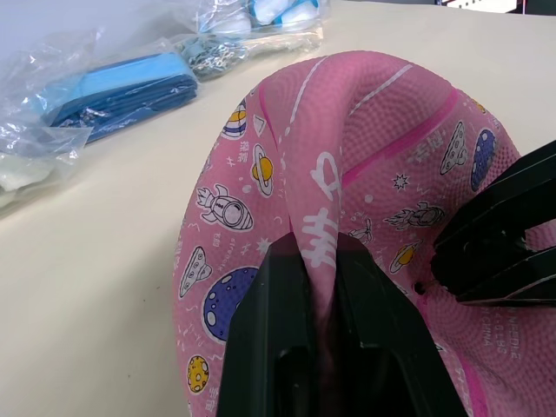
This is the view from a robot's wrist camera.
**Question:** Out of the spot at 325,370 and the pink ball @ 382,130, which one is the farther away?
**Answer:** The pink ball @ 382,130

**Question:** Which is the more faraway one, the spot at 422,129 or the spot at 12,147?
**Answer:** The spot at 12,147

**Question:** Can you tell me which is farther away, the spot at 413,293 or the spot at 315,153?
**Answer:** The spot at 413,293

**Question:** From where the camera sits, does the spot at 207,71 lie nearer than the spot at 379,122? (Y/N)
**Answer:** N

